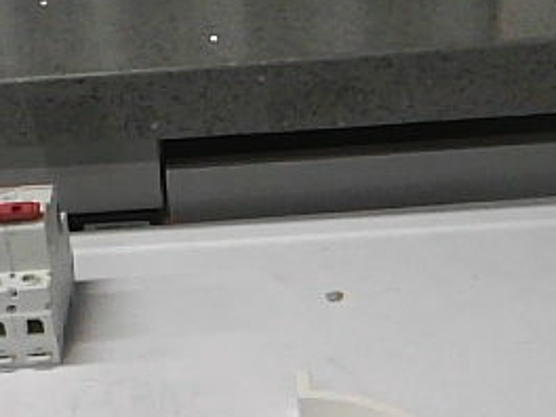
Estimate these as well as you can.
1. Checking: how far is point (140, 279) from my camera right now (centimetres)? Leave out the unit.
53.8
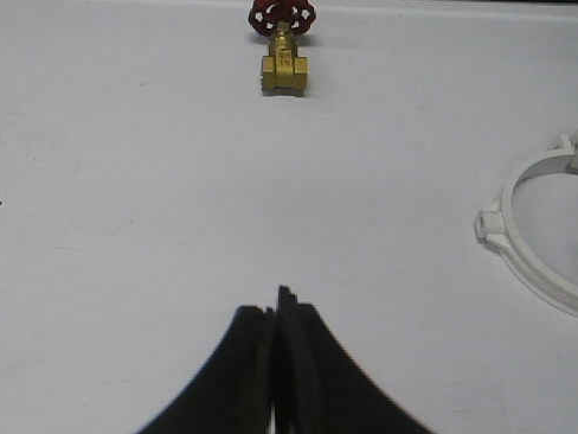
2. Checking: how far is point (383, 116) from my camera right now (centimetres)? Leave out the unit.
44.2
